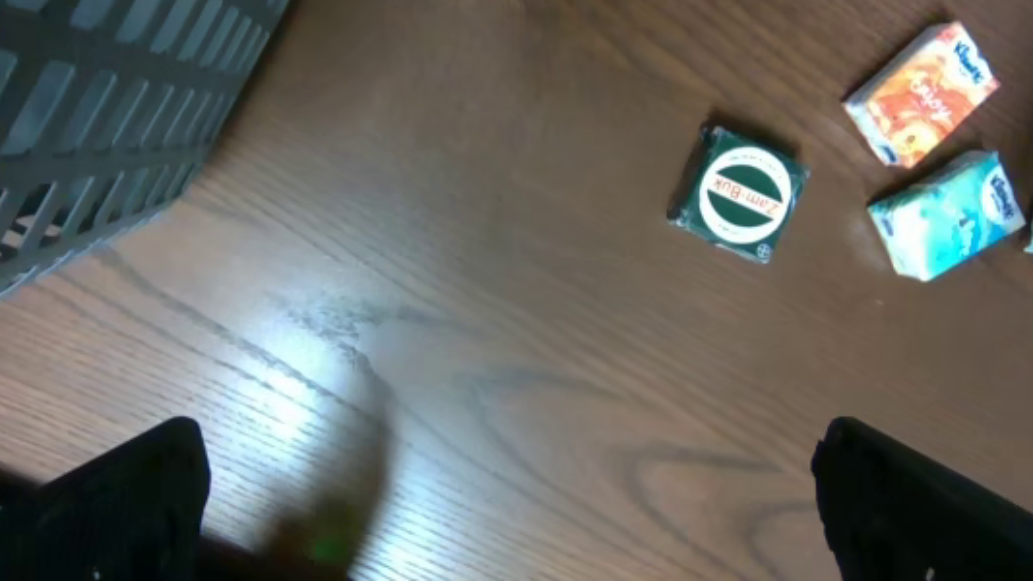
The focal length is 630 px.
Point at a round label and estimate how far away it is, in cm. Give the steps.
Location: (745, 184)
Opposite edges: (745, 148), (745, 243)
Size in the image = 243 − 148 = 95 px
True size ≈ 5.5 cm
Depth = focal length × true size / size in the image = 630 × 5.5 / 95 = 36.5 cm
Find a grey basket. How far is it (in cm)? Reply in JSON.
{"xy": [107, 28], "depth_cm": 17.2}
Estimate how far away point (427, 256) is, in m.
0.378
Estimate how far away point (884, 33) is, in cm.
38.5
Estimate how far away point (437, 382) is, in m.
0.388
